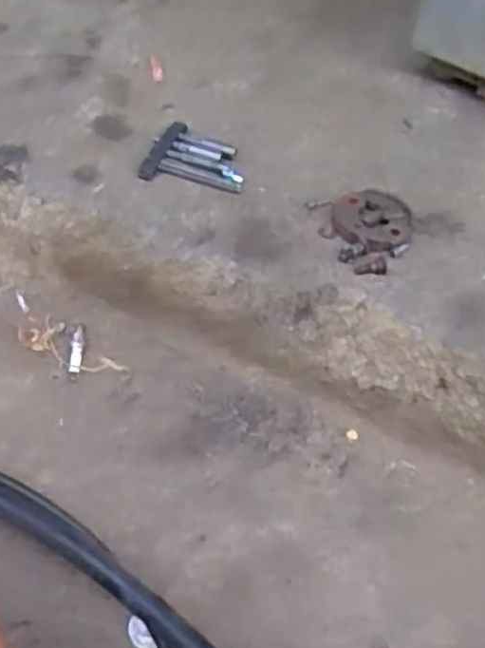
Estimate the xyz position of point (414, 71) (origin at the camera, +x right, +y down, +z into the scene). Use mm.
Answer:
(196, -288, 854)

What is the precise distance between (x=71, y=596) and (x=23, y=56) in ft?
1.937

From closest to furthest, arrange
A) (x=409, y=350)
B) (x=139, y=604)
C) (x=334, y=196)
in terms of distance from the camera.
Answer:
(x=139, y=604)
(x=409, y=350)
(x=334, y=196)

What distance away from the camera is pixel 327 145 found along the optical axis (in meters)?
0.767

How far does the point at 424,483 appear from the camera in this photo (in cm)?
68.4

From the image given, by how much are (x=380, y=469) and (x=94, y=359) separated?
282 mm

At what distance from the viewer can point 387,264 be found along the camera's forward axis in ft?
2.190

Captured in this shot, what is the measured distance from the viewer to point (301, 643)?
612 millimetres

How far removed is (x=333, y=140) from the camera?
2.539 ft

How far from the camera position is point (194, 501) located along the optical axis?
0.666m

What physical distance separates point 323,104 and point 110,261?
0.300 metres

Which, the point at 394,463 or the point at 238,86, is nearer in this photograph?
the point at 394,463

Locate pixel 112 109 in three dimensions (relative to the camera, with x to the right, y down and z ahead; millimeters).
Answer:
(-139, -230, 785)

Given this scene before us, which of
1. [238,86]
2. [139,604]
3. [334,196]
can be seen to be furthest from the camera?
[238,86]

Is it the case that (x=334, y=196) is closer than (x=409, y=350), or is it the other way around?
(x=409, y=350)

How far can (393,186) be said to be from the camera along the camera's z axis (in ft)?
2.444

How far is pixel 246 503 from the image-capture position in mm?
668

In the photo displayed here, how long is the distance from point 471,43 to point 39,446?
0.590 metres

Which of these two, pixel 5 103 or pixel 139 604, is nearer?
pixel 139 604

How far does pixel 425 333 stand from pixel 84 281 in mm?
330

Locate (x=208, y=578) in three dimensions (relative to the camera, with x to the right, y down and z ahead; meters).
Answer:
(-0.029, 0.206, 0.636)

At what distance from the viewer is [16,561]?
61.9 centimetres

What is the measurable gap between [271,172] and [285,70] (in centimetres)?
18.4
